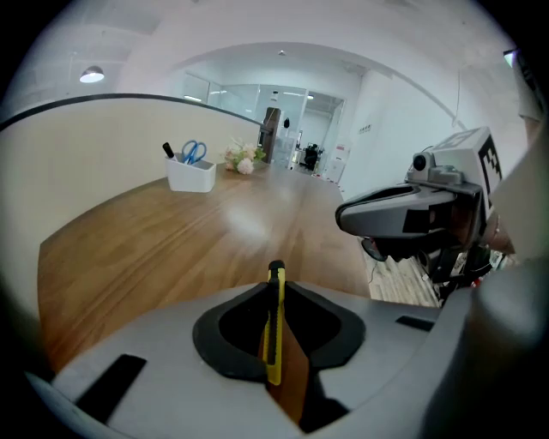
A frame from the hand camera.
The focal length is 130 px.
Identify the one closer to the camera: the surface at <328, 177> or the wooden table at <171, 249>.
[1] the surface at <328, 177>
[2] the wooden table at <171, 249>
2
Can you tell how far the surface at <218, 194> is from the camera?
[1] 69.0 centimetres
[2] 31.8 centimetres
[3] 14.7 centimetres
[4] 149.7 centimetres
2
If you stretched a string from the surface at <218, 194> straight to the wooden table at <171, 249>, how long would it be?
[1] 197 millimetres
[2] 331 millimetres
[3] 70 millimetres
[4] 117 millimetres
1
